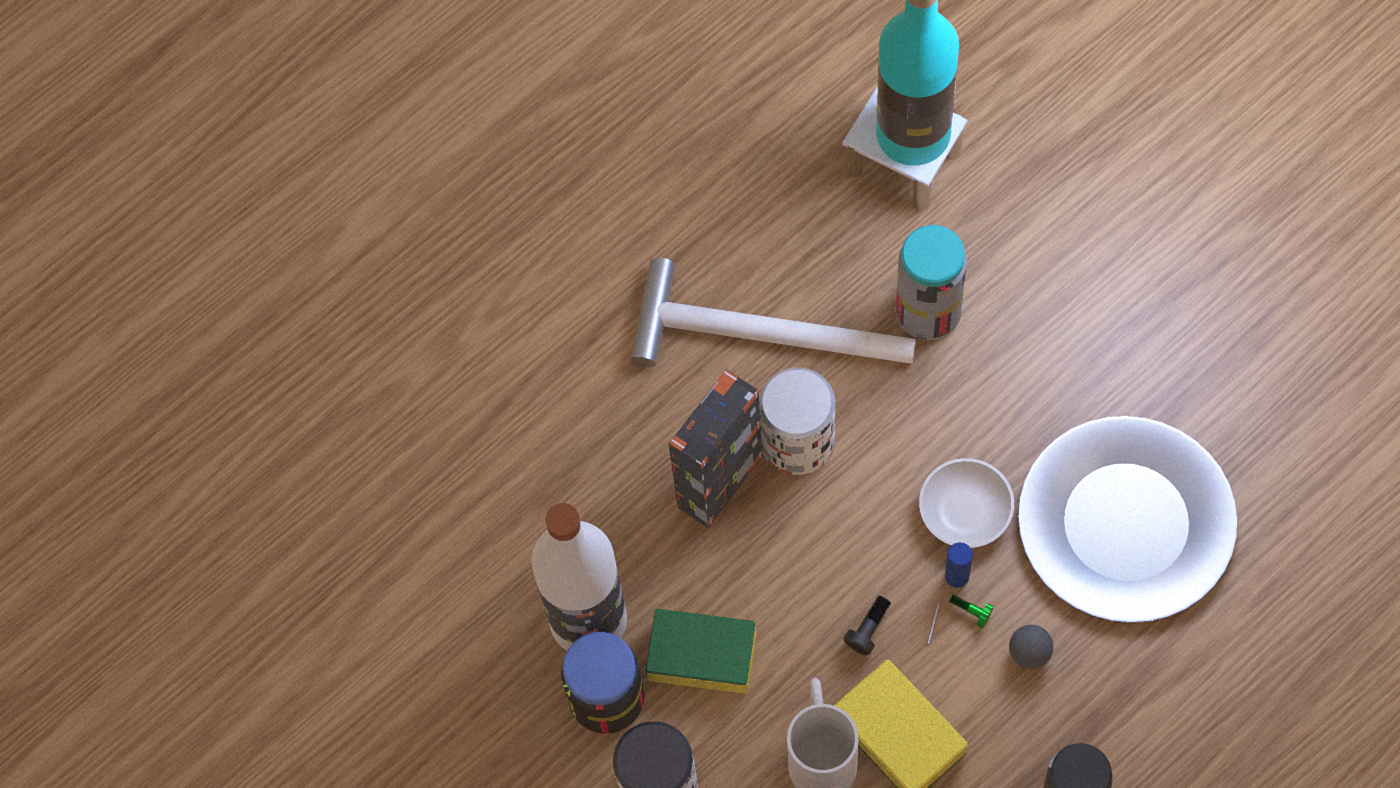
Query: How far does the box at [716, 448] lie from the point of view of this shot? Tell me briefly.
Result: 9.0ft or so.
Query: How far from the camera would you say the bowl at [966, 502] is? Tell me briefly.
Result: The depth is 9.5ft.
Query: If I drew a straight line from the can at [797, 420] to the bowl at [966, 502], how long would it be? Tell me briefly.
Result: It's about 0.7ft.
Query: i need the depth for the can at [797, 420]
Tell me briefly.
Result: Looks like 9.2ft.
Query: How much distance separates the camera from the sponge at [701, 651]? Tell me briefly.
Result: The camera is 9.2ft from the sponge at [701, 651].
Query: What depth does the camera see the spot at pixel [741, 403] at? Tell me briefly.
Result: Close to 9.0ft.
